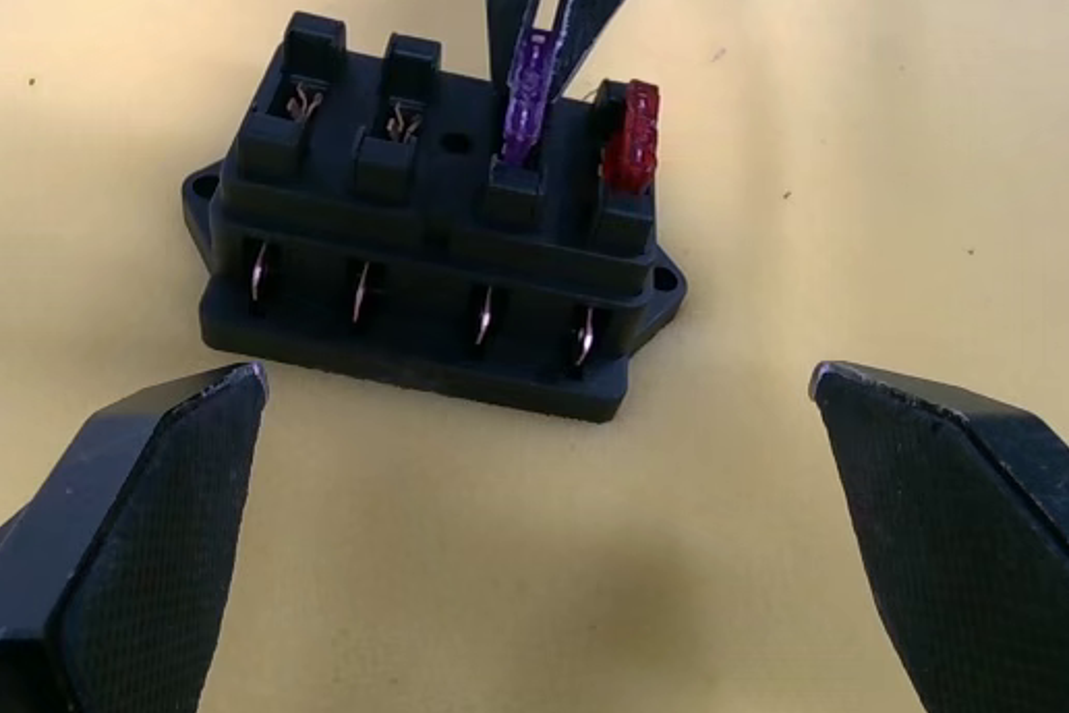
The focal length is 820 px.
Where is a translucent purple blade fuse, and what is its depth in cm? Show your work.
Pixel: (535, 56)
Endpoints: (514, 164), (539, 29)
Span in the image = √((539 - 514)² + (164 - 29)²) = 137 px
True span ≈ 1.9 cm
Depth = focal length · true span / span in the image = 820 · 1.9 / 137 = 11.4 cm
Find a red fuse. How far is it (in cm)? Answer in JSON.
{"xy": [632, 150], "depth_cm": 11.6}
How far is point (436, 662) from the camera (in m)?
0.110
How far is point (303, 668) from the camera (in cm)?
10.8
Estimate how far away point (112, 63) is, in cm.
16.2
